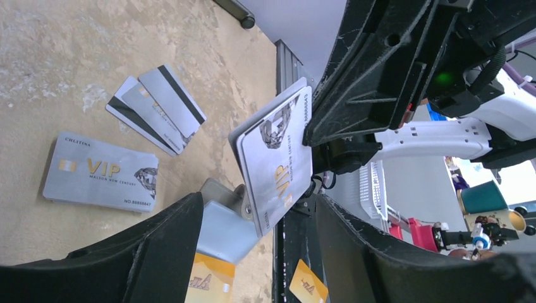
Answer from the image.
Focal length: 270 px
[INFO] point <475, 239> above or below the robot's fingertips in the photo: below
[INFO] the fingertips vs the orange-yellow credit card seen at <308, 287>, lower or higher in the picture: higher
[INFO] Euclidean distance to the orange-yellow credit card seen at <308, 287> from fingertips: 34.6 cm
